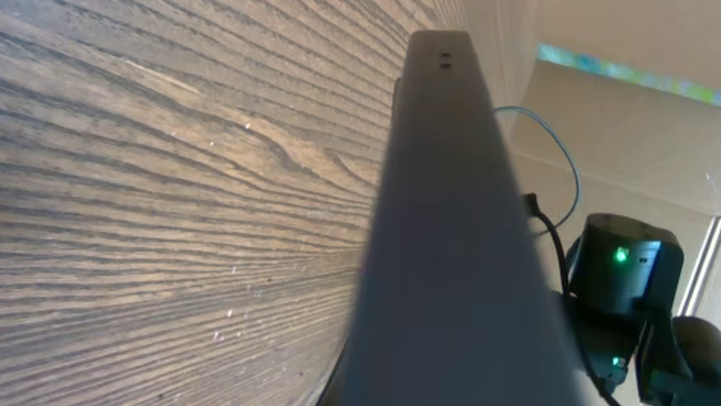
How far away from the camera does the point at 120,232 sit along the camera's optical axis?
0.497ft

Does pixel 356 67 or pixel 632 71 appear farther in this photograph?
pixel 632 71

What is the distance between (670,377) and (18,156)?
389 mm

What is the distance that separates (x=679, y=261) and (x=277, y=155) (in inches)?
11.78

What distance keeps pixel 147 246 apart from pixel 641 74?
1090 mm

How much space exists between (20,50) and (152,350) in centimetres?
11.5

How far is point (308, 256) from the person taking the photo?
28.3 cm

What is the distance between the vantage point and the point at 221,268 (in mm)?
207

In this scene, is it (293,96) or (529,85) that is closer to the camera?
(293,96)

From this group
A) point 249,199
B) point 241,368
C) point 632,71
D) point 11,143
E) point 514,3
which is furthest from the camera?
point 632,71

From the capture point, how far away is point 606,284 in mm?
348

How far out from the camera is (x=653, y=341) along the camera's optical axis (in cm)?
34.6

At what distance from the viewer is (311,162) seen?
0.812 feet

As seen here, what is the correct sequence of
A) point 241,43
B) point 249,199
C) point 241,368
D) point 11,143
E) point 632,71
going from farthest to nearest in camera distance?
point 632,71
point 241,368
point 249,199
point 241,43
point 11,143

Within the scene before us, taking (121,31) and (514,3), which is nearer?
(121,31)

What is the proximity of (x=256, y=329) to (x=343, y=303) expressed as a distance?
0.126 m

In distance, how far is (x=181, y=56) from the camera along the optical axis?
0.149 m

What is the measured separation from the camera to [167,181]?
162mm

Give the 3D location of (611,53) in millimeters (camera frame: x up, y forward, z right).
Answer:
(303, 950, 508)

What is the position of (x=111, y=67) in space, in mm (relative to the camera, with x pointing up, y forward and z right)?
(35, 129, -64)

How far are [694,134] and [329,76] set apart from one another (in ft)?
3.258

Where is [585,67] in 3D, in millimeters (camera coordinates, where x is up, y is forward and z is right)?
(295, 1026, 490)

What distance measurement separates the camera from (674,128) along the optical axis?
3.133ft
